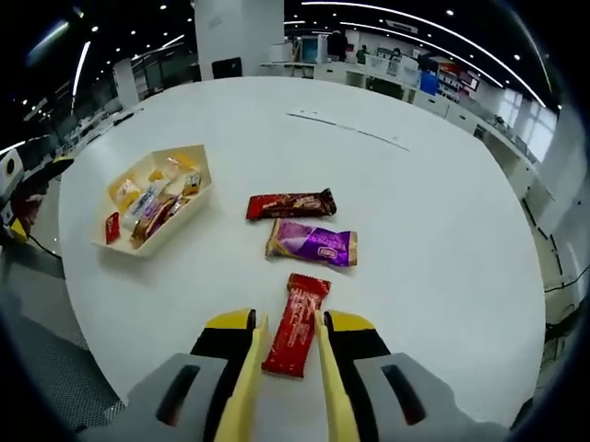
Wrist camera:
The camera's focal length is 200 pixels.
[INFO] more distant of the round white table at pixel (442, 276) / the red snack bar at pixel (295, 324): the round white table
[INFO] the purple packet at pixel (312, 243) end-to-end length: 0.084m
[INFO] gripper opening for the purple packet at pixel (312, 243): 0.034m
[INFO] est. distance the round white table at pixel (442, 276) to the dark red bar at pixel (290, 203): 0.193m
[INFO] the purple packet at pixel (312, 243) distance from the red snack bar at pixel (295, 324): 0.075m
